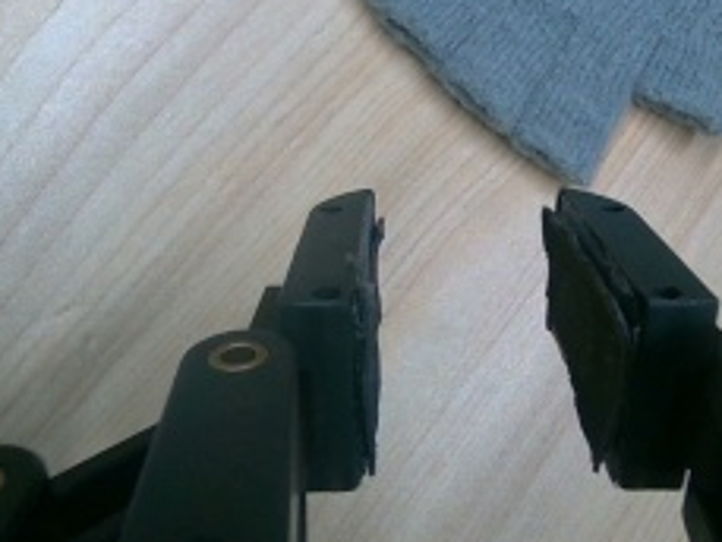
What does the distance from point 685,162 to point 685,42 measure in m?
0.035

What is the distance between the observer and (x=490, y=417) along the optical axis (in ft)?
0.537

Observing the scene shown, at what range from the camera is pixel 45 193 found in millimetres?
154

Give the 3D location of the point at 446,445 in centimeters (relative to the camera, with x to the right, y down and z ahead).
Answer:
(2.0, 4.1, 16.0)

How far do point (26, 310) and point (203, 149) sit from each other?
0.051m

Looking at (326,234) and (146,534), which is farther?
(326,234)

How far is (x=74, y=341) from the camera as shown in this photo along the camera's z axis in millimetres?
149

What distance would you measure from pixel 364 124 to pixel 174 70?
4.6 cm

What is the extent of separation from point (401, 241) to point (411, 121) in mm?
32

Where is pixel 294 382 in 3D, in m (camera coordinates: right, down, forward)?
(-0.007, 0.011, 0.071)

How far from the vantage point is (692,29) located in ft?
0.619

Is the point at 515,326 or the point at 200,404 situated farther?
the point at 515,326

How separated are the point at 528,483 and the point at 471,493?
0.048ft

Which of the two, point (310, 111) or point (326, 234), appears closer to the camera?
point (326, 234)

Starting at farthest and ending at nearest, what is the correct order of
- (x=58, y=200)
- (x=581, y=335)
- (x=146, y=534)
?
(x=58, y=200) > (x=581, y=335) > (x=146, y=534)

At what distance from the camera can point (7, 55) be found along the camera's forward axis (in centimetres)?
15.8

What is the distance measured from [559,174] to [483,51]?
0.124 feet

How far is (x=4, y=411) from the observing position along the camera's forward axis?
144mm

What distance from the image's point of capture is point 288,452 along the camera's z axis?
0.062 metres

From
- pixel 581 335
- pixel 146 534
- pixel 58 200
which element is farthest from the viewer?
pixel 58 200

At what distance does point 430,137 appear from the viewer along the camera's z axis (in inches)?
6.87

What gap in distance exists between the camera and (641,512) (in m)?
0.167

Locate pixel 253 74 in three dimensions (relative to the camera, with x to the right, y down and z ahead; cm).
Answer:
(-2.6, -4.8, 16.8)
